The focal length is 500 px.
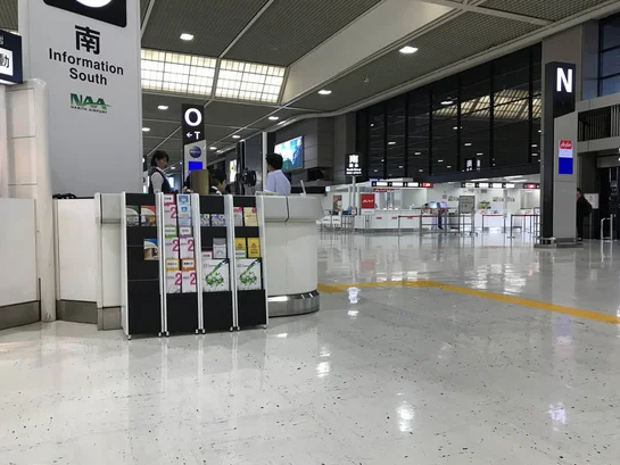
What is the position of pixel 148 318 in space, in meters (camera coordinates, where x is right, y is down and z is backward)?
(-1.19, 0.64, -3.73)

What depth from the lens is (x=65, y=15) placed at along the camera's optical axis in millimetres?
4970

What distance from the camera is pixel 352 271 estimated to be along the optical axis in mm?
8018

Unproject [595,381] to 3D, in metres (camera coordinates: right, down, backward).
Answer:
(1.52, 0.79, -2.63)

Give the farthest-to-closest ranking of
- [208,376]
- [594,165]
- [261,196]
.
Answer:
[594,165] > [261,196] > [208,376]

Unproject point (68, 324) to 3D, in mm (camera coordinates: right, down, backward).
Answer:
(-2031, 777, -4266)

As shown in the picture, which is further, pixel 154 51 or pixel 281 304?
pixel 154 51

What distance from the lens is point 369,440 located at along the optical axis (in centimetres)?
195

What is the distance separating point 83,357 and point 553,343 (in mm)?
3117

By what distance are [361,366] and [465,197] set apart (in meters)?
19.6

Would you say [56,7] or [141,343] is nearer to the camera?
[141,343]

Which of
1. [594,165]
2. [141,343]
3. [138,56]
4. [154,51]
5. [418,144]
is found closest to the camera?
[141,343]

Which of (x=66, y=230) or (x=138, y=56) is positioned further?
(x=138, y=56)

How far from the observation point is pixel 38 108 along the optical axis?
4365 millimetres

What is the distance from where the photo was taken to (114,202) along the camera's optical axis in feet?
13.1

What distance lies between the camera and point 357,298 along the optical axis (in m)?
5.43

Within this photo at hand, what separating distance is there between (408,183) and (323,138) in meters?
5.74

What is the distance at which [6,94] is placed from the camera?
4.35 m

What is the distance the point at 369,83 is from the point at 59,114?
16.6m

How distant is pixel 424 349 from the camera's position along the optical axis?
3305 millimetres

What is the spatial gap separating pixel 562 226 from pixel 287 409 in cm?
1237

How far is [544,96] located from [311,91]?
9.58 m

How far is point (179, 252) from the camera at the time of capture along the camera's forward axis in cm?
388
